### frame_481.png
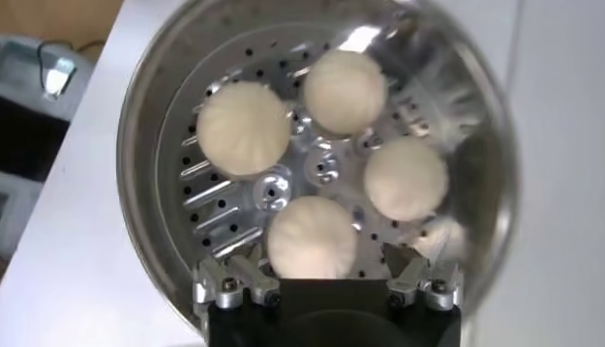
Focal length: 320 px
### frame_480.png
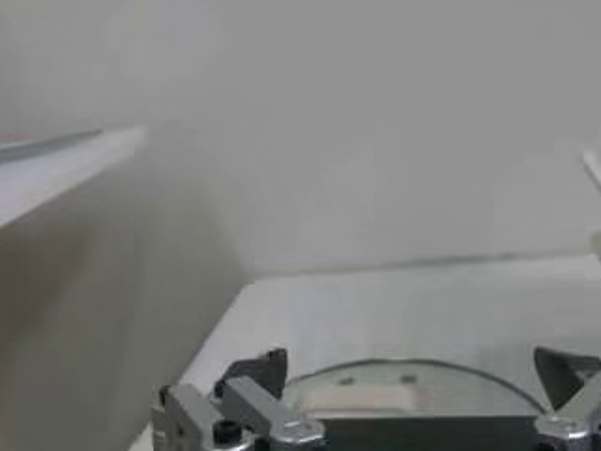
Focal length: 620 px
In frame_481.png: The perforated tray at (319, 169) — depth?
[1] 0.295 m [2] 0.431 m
1

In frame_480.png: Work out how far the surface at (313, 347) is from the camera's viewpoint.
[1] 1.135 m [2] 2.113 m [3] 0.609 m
3

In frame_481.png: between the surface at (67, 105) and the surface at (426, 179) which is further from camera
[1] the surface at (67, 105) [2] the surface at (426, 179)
1

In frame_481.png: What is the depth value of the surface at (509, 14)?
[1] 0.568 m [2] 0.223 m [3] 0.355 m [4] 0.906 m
1

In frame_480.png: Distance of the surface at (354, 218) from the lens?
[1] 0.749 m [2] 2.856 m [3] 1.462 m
1

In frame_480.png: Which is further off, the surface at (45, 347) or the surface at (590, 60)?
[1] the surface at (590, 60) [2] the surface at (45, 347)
2

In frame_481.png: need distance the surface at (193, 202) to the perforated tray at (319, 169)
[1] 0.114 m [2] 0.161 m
1

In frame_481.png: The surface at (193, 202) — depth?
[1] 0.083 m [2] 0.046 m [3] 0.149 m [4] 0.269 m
4

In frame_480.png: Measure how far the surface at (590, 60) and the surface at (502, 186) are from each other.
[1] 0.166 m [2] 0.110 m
1

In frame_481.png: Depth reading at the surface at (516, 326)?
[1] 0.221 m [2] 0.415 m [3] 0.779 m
2

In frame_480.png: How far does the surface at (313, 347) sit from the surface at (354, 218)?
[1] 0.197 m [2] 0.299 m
1

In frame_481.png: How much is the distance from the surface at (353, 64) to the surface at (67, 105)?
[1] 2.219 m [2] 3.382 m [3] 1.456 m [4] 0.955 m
4

